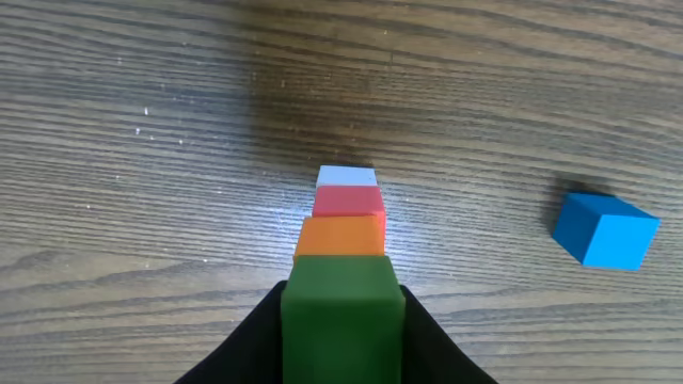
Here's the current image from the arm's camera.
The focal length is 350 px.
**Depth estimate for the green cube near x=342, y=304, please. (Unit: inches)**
3.0 inches

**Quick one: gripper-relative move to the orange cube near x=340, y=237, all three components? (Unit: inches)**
Left by 0.0 inches, then up by 0.5 inches, then forward by 0.5 inches

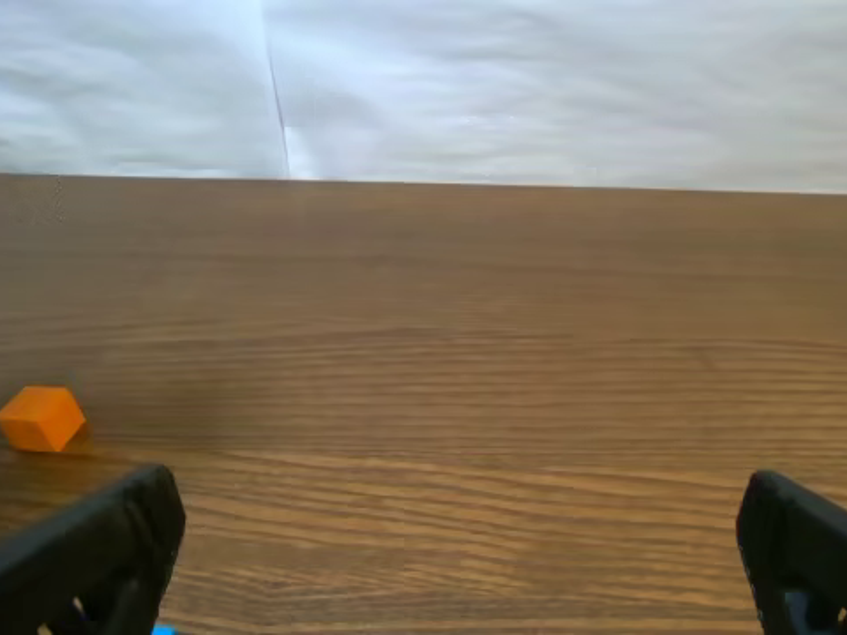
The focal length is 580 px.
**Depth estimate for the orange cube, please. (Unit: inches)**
12.4 inches

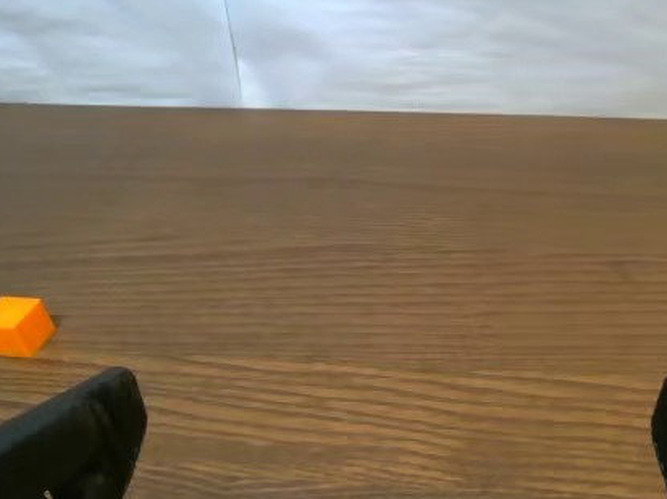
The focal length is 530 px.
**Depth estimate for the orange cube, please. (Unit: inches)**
12.4 inches

